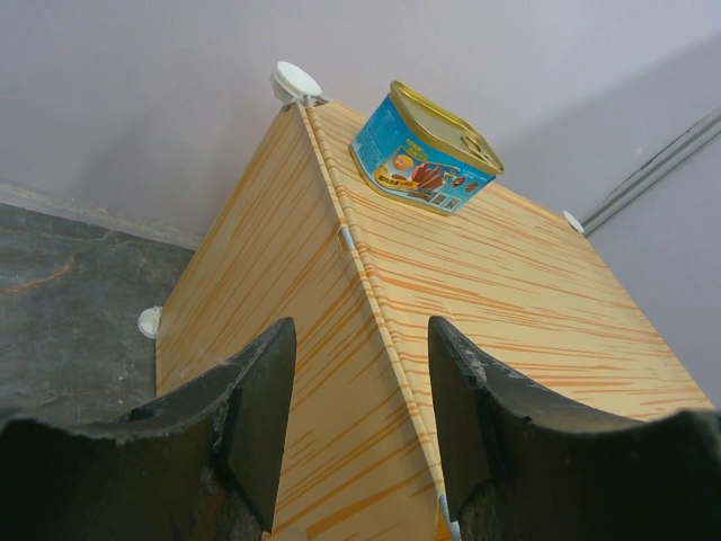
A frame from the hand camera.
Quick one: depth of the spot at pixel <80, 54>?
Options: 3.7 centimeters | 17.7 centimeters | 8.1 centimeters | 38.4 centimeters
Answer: 38.4 centimeters
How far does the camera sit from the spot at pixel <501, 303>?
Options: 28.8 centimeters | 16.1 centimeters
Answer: 28.8 centimeters
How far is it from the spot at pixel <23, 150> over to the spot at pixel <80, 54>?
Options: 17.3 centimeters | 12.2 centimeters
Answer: 12.2 centimeters
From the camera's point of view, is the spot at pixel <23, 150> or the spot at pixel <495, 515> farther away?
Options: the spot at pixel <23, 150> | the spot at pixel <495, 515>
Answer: the spot at pixel <23, 150>
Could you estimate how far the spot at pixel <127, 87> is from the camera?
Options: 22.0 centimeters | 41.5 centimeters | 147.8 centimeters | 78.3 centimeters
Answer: 41.5 centimeters
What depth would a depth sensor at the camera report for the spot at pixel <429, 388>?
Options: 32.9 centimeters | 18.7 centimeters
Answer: 18.7 centimeters
